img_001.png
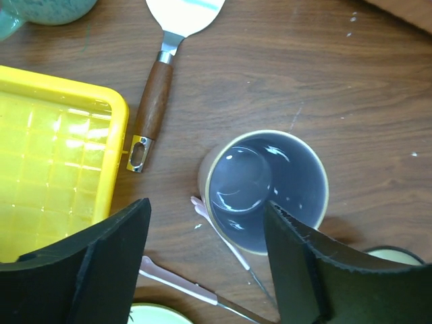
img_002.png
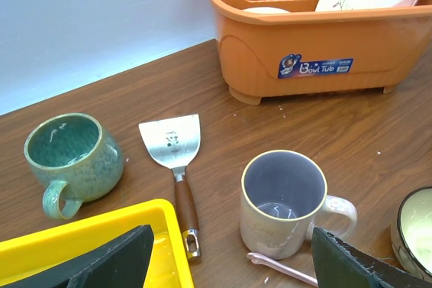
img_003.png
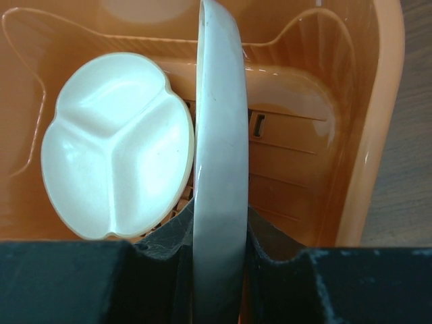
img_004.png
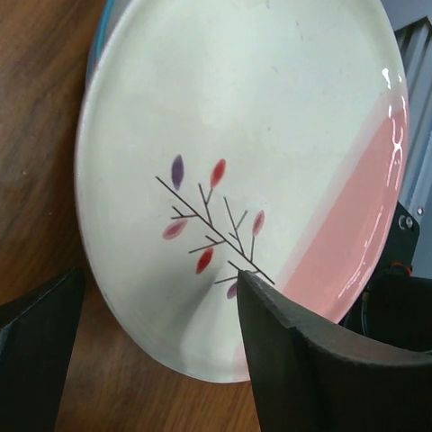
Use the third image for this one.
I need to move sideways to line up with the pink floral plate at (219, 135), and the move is 1 millimetre right.
